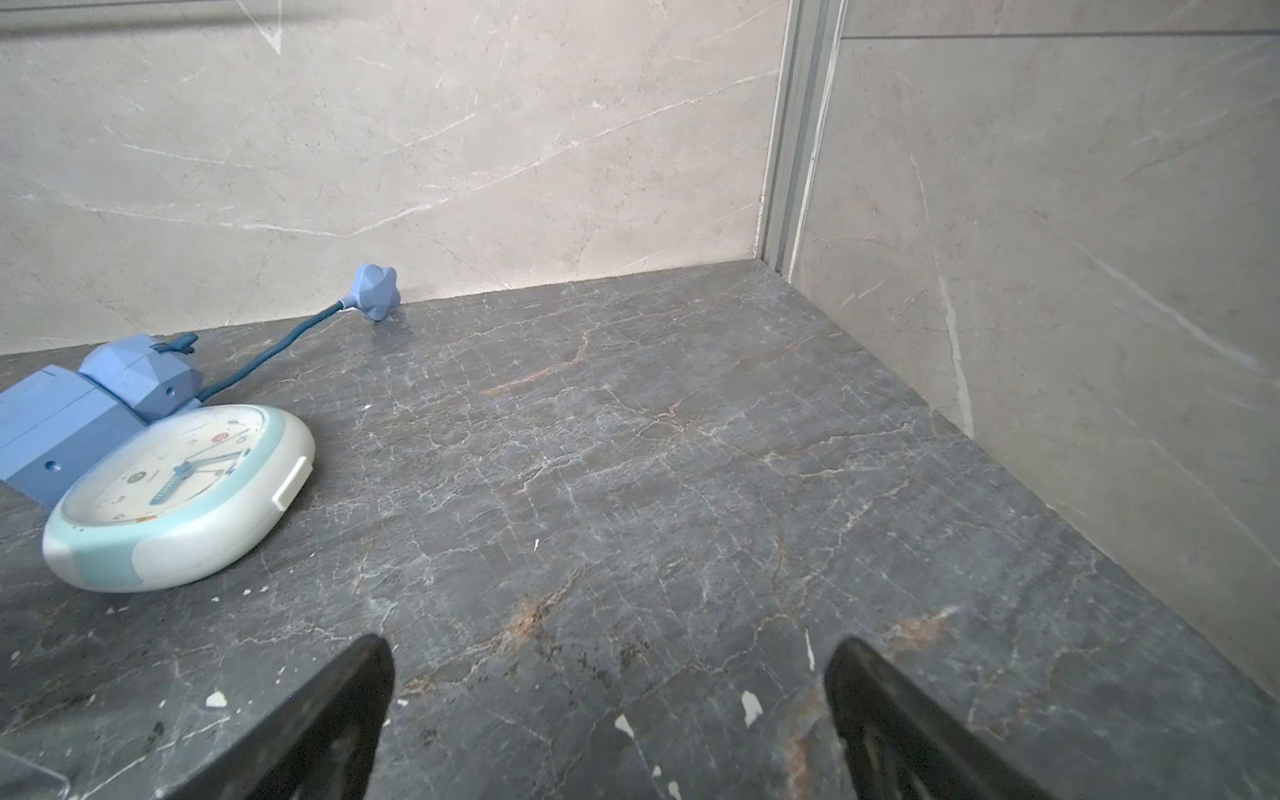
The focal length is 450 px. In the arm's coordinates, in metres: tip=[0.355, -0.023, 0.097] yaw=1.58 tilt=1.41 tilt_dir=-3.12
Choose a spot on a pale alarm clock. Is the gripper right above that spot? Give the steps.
Pale alarm clock: at (181, 495)
Where the gripper would land: below the image
Gap right in the image ≈ -0.207 m
Gap up in the image ≈ 0.104 m
Image right, in the arm's axes = (cos(yaw), sin(yaw)) = (cos(1.58), sin(1.58)) = (-0.009, 1.000)
Image up, in the arm's axes = (-sin(yaw), cos(yaw)) = (-1.000, -0.009)
Move = gap right · image right + gap up · image up = -0.207 · (-0.009, 1.000) + 0.104 · (-1.000, -0.009) = (-0.102, -0.208) m
Target = tip + move = (0.355, -0.023) + (-0.102, -0.208) = (0.253, -0.231) m
Distance to move = √((-0.102)² + (-0.208)²) = 0.232 m
Lined up (within 0.02 m)? 0.232 ≥ 0.02, so no
